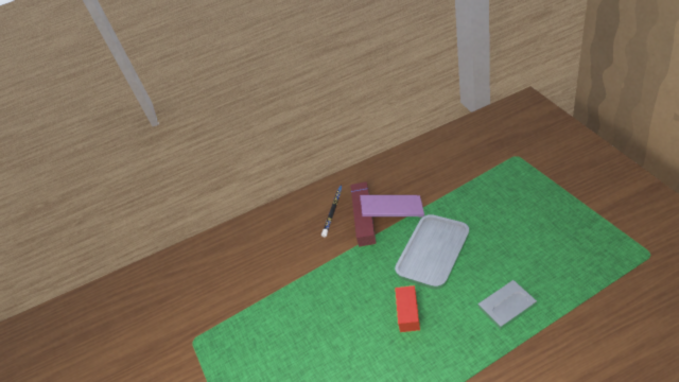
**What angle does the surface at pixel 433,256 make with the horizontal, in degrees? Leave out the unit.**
0

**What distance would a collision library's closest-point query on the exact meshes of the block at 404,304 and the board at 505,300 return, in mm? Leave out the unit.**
93

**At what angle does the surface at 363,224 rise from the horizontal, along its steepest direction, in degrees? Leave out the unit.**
0

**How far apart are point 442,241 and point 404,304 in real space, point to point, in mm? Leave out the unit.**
156

